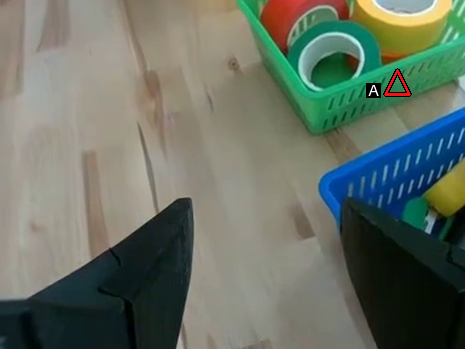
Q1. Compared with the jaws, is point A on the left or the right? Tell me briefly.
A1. I'd say right.

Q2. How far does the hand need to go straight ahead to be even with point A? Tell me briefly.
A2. Something like 0.150 m.

